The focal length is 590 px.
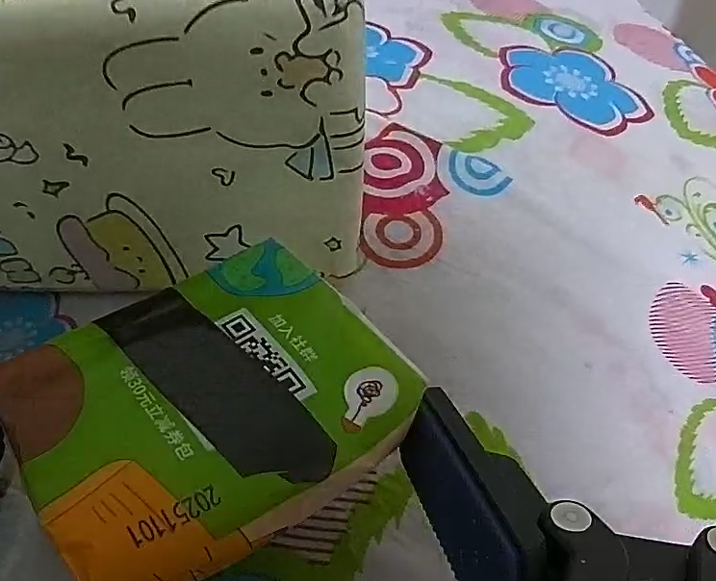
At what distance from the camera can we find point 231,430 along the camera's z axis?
0.313ft

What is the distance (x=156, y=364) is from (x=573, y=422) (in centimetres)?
11.2

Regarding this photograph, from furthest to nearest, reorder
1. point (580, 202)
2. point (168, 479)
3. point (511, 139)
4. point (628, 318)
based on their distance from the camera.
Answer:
point (511, 139) → point (580, 202) → point (628, 318) → point (168, 479)

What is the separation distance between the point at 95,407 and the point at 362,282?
104 millimetres

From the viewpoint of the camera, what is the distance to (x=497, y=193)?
0.702ft

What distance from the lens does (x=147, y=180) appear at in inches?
5.41

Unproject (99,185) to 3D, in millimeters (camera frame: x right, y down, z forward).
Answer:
(-64, -26, 137)

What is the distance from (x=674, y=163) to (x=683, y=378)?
0.377 feet

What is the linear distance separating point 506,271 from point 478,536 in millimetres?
115

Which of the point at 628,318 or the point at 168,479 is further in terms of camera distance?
the point at 628,318

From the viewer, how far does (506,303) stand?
0.592ft

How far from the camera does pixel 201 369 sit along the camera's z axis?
4.05 inches

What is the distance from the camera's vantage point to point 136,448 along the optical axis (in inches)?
3.52

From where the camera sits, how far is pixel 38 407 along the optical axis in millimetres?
91

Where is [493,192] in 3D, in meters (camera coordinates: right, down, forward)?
(0.051, -0.035, 0.215)

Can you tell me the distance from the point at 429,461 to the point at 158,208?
92mm

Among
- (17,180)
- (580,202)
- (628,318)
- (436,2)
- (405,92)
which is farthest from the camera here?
(436,2)

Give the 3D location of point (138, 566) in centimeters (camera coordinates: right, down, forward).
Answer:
(-3.0, 4.2, 7.8)

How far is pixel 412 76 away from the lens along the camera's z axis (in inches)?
10.62

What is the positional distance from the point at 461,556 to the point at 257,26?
105 mm

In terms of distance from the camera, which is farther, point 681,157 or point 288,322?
point 681,157

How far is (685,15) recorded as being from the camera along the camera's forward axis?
67.7 centimetres
